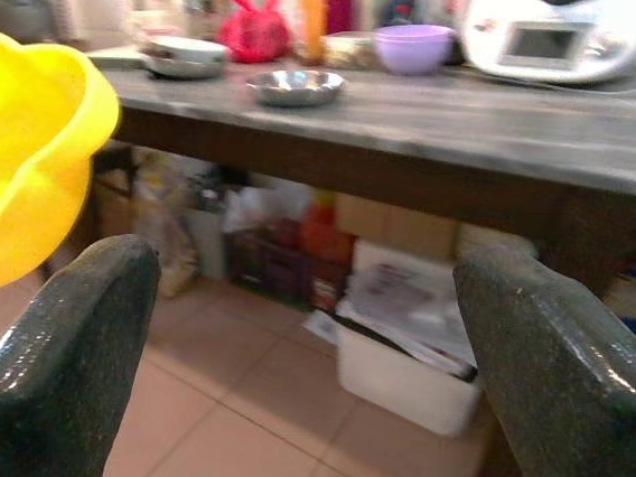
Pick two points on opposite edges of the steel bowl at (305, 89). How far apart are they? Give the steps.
Actual span ≈ 13.2 cm
Endpoints: (250, 89), (340, 89)
Apparent span = 340 - 250 = 90 px
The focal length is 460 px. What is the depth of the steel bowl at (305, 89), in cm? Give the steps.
Distance from the camera = focal length × actual span / apparent span = 460 × 13.2 / 90 = 67.5 cm
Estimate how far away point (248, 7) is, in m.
1.07
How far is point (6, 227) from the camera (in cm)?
14.9
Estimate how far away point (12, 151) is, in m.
0.21
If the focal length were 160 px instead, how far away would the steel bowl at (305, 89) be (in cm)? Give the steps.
Distance from the camera = focal length × actual span / apparent span = 160 × 13.2 / 90 = 23.5 cm
